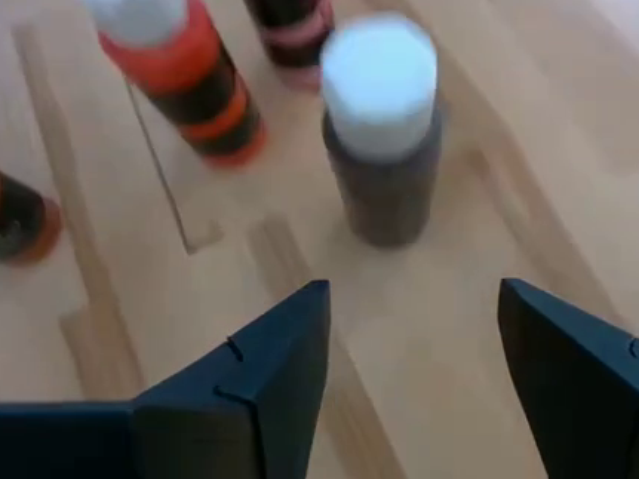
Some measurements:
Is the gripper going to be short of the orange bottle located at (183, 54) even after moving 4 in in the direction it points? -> Nope
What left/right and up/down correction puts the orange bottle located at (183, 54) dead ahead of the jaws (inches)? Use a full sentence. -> For the TCP to aim directly at the orange bottle located at (183, 54), the required in-plane correction is 2.7 in to the left and 2.0 in up.
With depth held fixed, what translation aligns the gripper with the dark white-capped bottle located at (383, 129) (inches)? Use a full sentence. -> The alignment correction needed for the dark white-capped bottle located at (383, 129) in the tool frame is 0.4 in to the left and 1.5 in up.
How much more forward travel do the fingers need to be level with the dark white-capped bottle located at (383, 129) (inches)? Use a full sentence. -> In the pointing direction, the distance still to close between the jaws and the dark white-capped bottle located at (383, 129) is 0.5 in.
